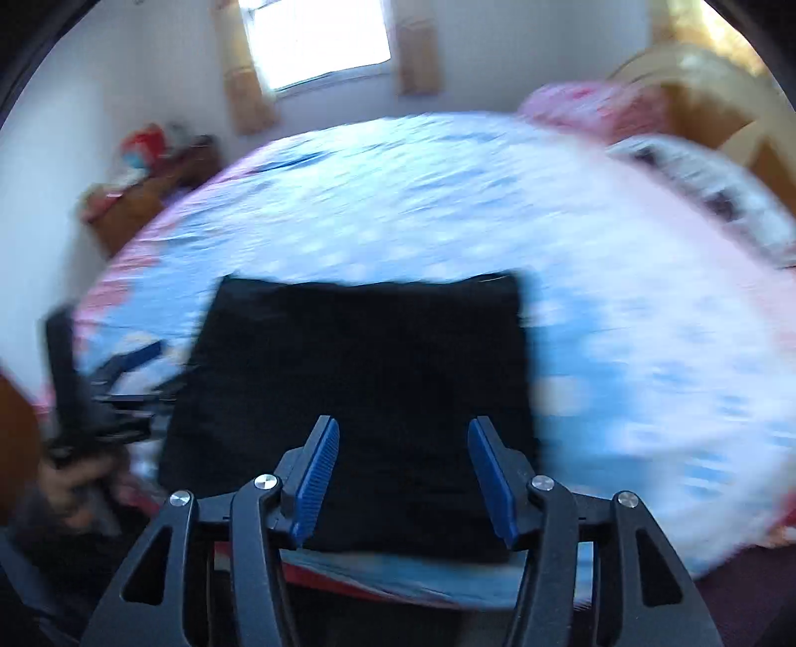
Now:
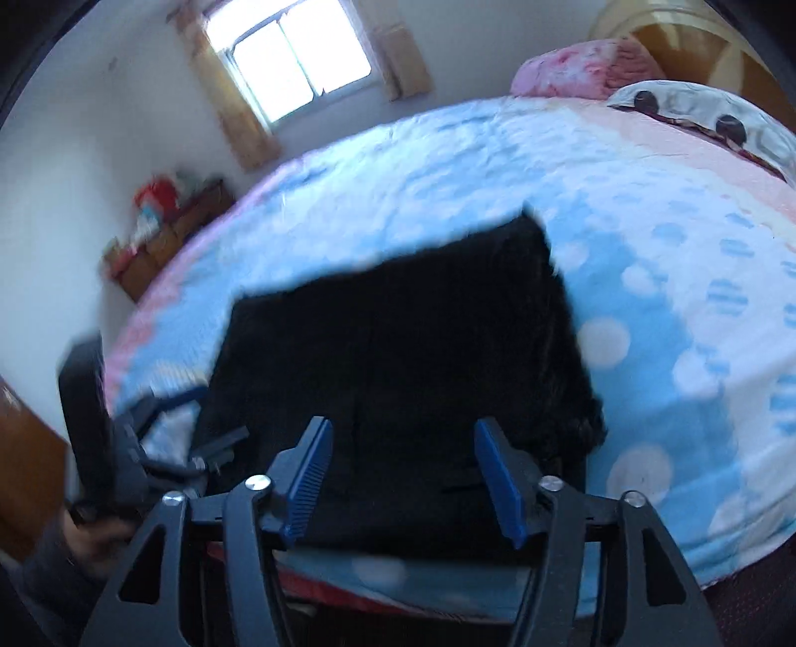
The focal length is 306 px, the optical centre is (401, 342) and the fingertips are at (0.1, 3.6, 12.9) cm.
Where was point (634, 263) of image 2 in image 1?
[600, 329]
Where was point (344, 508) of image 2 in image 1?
[331, 506]
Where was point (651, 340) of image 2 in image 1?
[599, 401]
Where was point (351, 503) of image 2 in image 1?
[338, 501]
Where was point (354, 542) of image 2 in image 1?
[341, 537]
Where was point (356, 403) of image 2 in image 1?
[342, 410]
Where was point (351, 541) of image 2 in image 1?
[338, 536]
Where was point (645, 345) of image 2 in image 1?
[593, 404]
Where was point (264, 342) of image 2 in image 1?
[250, 329]
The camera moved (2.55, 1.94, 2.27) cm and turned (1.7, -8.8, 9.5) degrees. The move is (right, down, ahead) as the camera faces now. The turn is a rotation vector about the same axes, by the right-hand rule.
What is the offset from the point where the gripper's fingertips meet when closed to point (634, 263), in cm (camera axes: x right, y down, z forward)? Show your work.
Match in image 1: (600, 329)
Lens distortion: too large to triangulate
Depth ≈ 14.7 cm
Right of the camera ≈ 14.8 cm
Down from the camera ≈ -5.0 cm
From the fingertips = (right, down, depth) − fingertips = (14.8, -5.0, 14.7) − (0.1, 3.6, 12.9) = (14.7, -8.6, 1.8) cm
Would closing now pinch that exact spot? no
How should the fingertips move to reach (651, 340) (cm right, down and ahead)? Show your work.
Match in image 1: (599, 401)
Lens distortion: too large to triangulate
Depth ≈ 11.4 cm
Right of the camera ≈ 12.4 cm
Down from the camera ≈ -0.1 cm
From the fingertips = (right, down, depth) − fingertips = (12.4, -0.1, 11.4) − (0.1, 3.6, 12.9) = (12.3, -3.7, -1.5) cm
Would closing now pinch that exact spot? no
